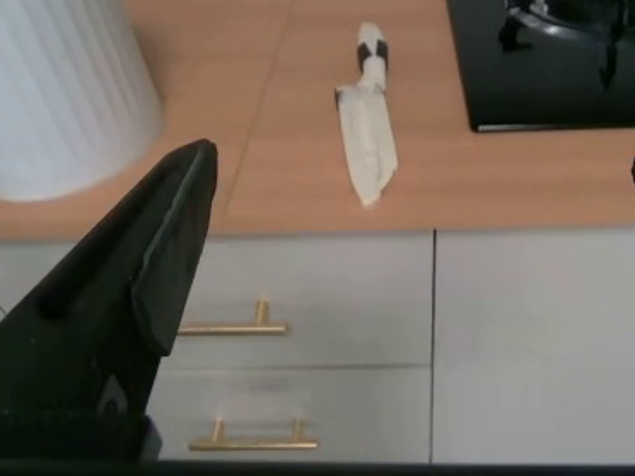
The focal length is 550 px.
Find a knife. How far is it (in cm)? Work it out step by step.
Position in the image: (362, 101)
Edge pixels: (340, 116), (386, 112)
Span in the image = √((386 − 340)² + (116 − 112)²) = 46 px
True span ≈ 3.9 cm
Distance = focal length × true span / span in the image = 550 × 3.9 / 46 = 46.6 cm
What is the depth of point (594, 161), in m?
0.430
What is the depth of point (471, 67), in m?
0.530
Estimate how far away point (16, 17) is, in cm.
33.7
